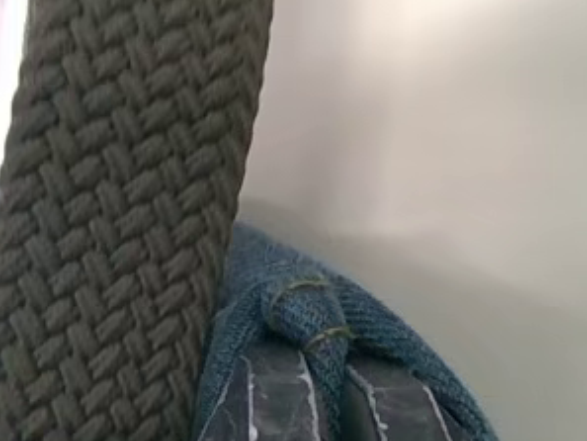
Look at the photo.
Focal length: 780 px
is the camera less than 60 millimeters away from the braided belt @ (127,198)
No
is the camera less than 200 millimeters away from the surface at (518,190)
Yes
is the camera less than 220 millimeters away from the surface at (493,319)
Yes
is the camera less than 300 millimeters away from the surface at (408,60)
Yes
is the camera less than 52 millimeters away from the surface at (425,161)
No
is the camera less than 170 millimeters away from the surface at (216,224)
Yes
